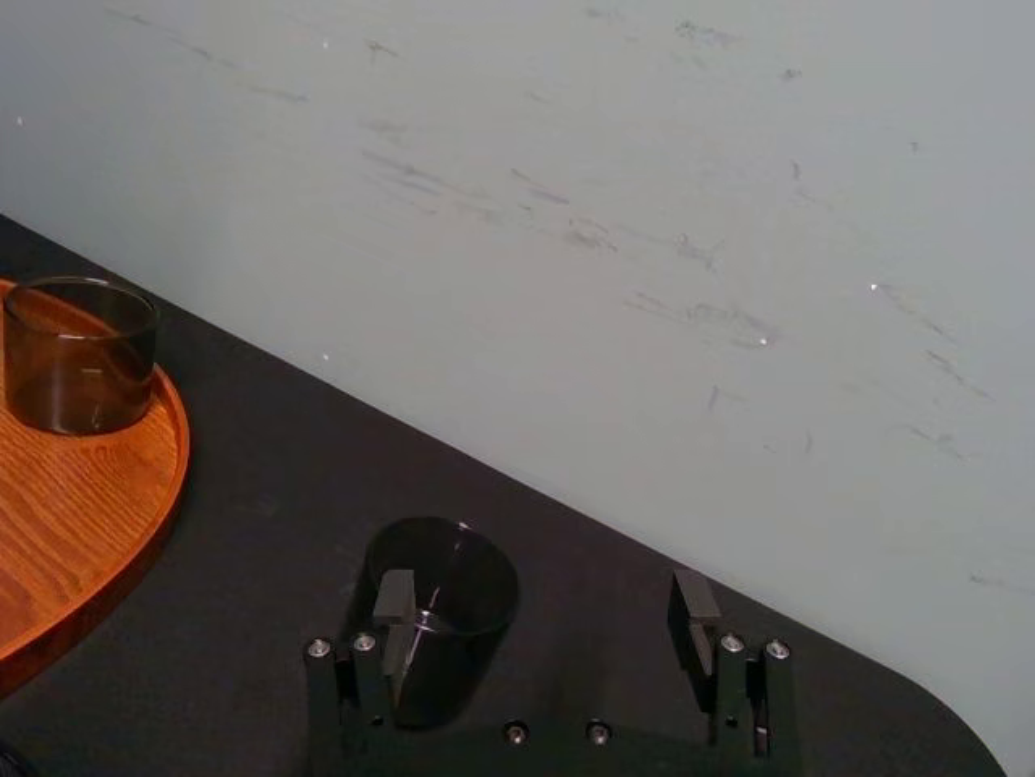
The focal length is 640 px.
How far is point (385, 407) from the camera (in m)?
0.470
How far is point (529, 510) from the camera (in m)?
0.420
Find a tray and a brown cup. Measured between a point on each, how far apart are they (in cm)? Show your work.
Tray: at (88, 502), depth ≈ 29.3 cm
Brown cup: at (49, 356), depth ≈ 30.3 cm
Gap across the image ≈ 7.3 cm
Depth gap = 30.3 − 29.3 = 1.0 cm
Straight-line distance = √(gap across the image² + depth gap²) = √(7.3² + 1.0²) = 7.4 cm
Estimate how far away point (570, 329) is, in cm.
41.0
